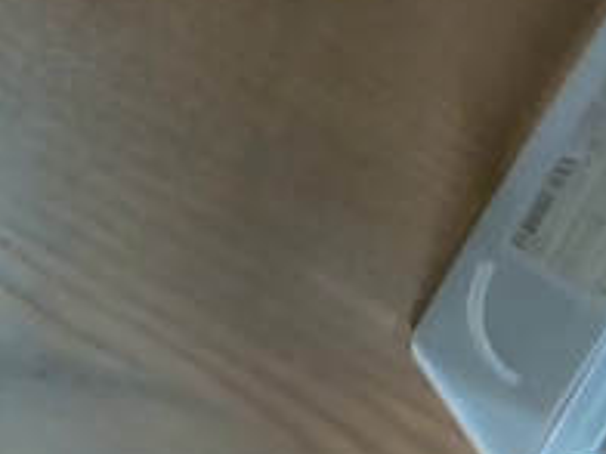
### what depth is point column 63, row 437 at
about 0.293 m

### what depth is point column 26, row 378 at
about 0.286 m

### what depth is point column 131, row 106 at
about 0.273 m

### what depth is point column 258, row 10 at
about 0.276 m

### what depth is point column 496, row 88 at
about 0.299 m

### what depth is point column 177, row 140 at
about 0.279 m

